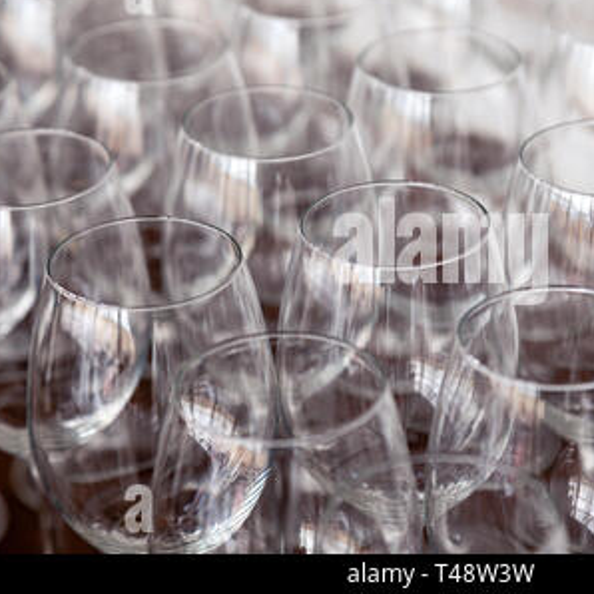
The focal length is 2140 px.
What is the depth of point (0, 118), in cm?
86.1
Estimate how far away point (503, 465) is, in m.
0.611
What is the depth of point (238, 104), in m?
0.829
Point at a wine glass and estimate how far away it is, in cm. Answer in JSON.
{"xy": [124, 361], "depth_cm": 67.7}
